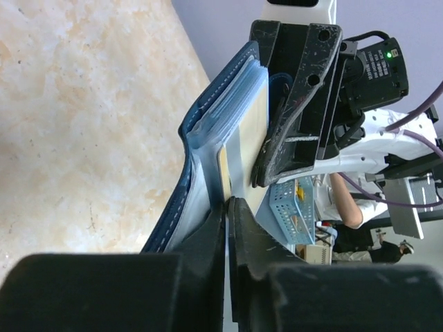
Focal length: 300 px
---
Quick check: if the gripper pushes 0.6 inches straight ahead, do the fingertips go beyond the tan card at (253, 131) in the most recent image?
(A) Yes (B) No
B
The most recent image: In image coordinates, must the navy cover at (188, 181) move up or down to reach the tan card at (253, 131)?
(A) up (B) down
A
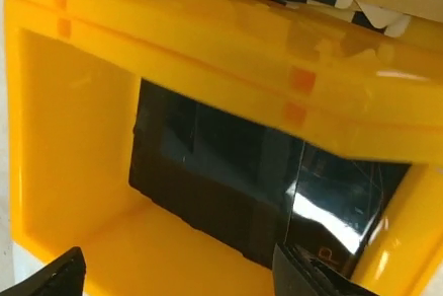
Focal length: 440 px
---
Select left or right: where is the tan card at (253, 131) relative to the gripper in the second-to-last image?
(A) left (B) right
B
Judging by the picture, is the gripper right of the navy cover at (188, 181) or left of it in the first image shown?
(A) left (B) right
B
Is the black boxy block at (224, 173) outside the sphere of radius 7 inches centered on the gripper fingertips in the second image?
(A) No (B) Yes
A
